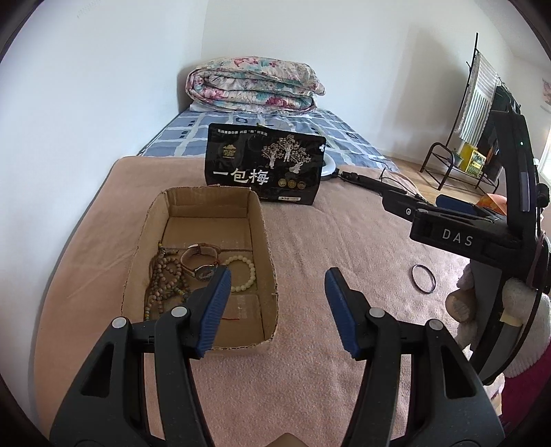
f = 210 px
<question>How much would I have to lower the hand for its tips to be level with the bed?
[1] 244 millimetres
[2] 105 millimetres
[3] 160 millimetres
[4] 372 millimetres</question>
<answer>3</answer>
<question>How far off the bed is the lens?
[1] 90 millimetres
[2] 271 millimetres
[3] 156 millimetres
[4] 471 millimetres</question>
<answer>2</answer>
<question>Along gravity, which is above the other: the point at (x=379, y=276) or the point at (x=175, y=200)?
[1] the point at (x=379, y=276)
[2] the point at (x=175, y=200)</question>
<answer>2</answer>
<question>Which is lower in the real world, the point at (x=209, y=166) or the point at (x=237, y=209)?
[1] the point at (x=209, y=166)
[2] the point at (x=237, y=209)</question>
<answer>2</answer>
